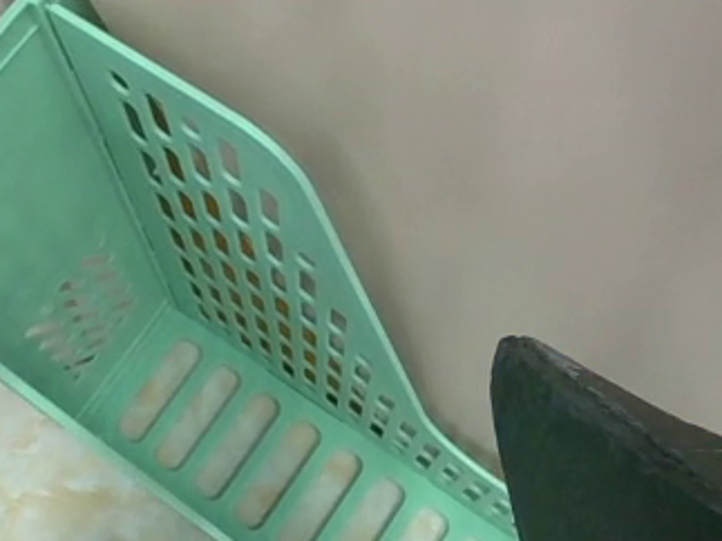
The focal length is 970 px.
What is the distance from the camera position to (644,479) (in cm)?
10.3

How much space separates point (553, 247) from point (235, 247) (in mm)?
100

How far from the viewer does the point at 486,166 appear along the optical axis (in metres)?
0.268

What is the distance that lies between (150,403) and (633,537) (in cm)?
39.5

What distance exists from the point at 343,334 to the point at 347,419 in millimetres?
143

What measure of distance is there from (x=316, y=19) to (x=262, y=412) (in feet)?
0.903

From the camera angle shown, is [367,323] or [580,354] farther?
[580,354]

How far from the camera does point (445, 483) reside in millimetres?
452

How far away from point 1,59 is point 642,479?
196 mm

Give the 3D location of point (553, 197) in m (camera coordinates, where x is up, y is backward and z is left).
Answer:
(0.020, -0.271, -0.050)

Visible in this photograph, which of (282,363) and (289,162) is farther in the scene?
(282,363)

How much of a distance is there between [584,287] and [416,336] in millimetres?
76

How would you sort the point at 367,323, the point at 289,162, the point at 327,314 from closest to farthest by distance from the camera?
the point at 289,162, the point at 367,323, the point at 327,314

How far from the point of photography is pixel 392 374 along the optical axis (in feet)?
1.114

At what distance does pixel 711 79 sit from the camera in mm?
227

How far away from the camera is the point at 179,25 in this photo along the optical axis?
251 mm

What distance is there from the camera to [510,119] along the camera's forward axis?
0.252m

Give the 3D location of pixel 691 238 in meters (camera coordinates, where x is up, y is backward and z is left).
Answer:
(0.009, -0.269, -0.085)

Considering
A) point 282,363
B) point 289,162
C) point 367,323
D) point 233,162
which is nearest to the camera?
point 289,162

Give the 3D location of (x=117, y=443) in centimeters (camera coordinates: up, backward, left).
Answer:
(-8.5, -46.3, 12.0)

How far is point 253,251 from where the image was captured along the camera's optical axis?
31.5 cm

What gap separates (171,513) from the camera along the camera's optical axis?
0.462 m

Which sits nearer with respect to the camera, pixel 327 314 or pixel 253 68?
pixel 253 68
